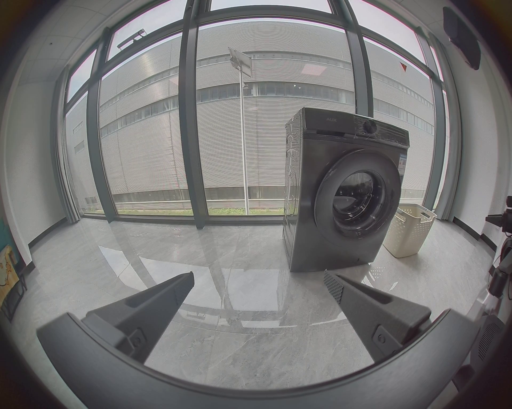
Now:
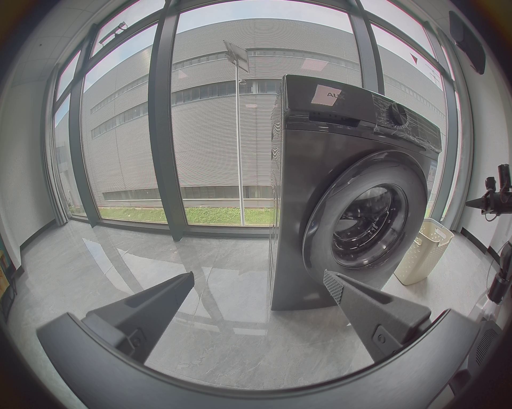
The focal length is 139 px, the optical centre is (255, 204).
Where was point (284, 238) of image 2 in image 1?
[302, 205]
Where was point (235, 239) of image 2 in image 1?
[251, 225]
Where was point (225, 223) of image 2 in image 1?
[243, 213]
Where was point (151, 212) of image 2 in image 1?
[173, 205]
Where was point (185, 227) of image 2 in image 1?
[206, 217]
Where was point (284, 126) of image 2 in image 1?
[303, 137]
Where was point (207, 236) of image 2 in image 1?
[227, 223]
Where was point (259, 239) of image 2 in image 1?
[273, 225]
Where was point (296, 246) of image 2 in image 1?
[309, 210]
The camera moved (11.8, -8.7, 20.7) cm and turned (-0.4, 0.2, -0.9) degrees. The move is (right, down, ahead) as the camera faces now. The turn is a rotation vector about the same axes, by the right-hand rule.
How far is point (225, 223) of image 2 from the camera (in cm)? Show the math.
In image 1: (243, 213)
Lens distortion: small
Corrected for the turn = (243, 213) rotated by (0.4, -0.2, 0.9) degrees = (242, 212)
Shift in x = 242 - 225 = 17 px
Pixels from centre = 242 - 255 = -13 px
Depth = (focal length × move right - pixels from centre × move ahead) / shift = (139 × 11.8 - (-13) × 20.7) / 17 = (1640.2 - (-269.1)) / 17 = 1909.3 / 17 = 112.3 cm
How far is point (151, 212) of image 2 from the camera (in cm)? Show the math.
In image 1: (173, 205)
Lens distortion: too large to triangulate
Depth by eye ≈ 112.5 cm
